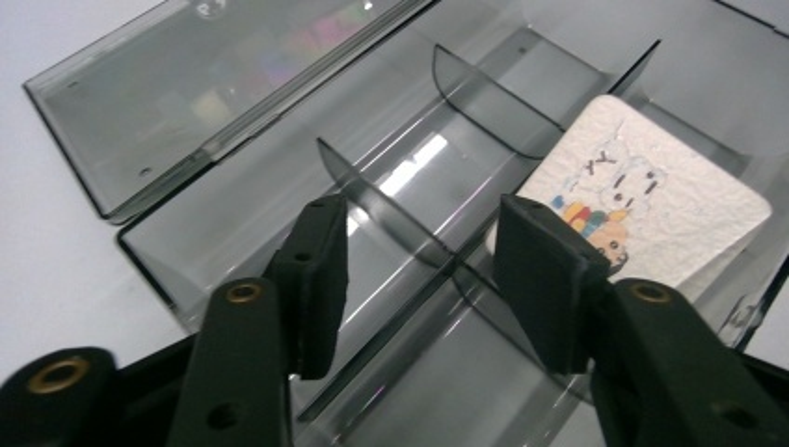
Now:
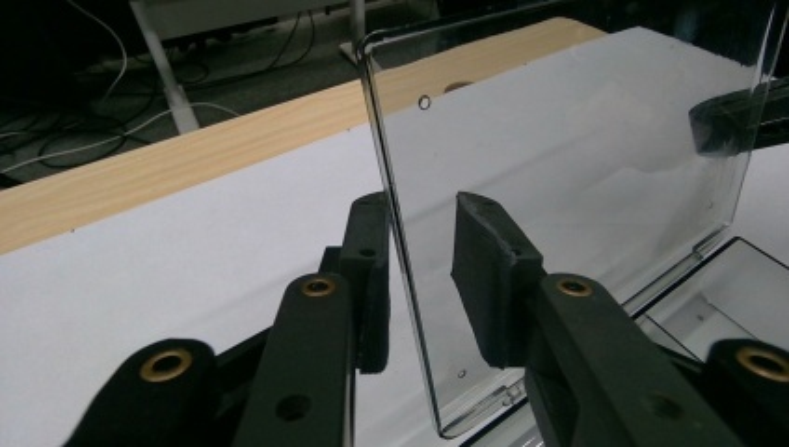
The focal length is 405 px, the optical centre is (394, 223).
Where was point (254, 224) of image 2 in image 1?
out of view
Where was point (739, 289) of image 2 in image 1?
[558, 0]
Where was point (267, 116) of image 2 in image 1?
out of view
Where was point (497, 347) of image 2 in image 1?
on the gripper
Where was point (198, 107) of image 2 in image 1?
out of view
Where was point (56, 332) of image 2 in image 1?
out of view
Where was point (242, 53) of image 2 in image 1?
out of view
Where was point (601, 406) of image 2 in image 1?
on the gripper
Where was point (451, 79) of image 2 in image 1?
out of view
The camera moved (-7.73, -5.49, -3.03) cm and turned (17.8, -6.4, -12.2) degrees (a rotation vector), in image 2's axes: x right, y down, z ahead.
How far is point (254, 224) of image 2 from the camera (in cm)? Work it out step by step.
Match in image 1: out of view, so can't triangulate
Depth ≈ 25.7 cm
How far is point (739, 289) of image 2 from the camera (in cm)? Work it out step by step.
Match in image 1: (558, 0)
Lens distortion: small
Without the rotation = (558, 0) rotated by (-17.8, 6.4, 12.2) degrees = (623, 176)
Disparity in x = 623 − 739 = -116 px
Pixels from centre = 623 − 394 = 229 px
Depth = (focal length × move right − pixels from centre × move ahead) / disparity = (405 × (-7.73) − 229 × (-3.03)) / (-116) = (-3130.65 − (-693.87)) / (-116) = -2436.78 / (-116) = 21.0 cm
